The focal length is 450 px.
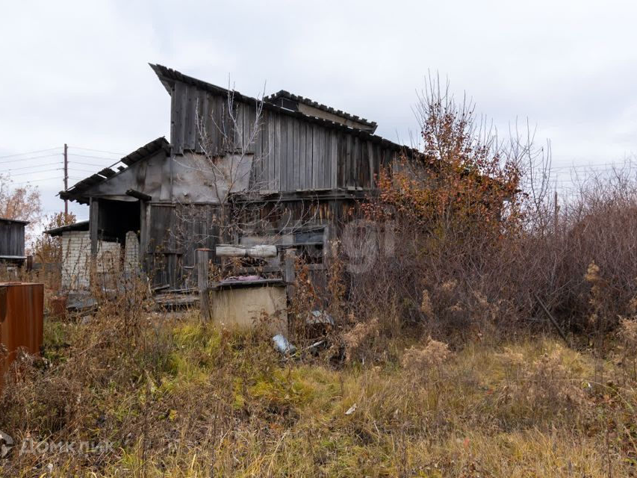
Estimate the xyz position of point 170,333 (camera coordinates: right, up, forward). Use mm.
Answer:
(-1828, -1166, 5504)

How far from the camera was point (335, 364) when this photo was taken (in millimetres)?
5656

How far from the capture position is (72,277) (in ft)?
27.9

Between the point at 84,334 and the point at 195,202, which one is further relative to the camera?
the point at 195,202

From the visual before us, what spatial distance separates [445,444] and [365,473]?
68 centimetres

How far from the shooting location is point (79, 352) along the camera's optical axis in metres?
4.20

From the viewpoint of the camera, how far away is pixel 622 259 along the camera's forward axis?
6.98 m

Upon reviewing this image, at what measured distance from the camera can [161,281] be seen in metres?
12.5

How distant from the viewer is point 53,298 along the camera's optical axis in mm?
6517

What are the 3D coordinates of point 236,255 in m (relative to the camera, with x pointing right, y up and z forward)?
(-1.28, -0.26, 6.93)

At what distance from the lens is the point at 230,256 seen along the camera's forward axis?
6953 mm

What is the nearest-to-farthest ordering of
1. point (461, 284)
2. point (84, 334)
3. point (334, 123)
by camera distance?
point (84, 334) < point (461, 284) < point (334, 123)

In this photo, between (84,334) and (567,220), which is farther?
(567,220)

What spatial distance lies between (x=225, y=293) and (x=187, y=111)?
8.30 m

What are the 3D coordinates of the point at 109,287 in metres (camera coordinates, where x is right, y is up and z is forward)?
(-2.79, -0.64, 5.95)

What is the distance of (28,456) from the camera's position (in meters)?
3.02

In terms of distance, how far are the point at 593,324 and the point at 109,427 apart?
650 cm

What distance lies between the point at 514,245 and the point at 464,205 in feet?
4.53

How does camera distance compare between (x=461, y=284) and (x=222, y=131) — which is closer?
(x=461, y=284)

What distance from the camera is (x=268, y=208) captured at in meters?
12.4

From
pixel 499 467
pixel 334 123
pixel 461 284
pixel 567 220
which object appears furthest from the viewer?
pixel 334 123

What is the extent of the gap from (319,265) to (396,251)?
1.42 meters

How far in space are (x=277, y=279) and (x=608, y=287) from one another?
5048 mm
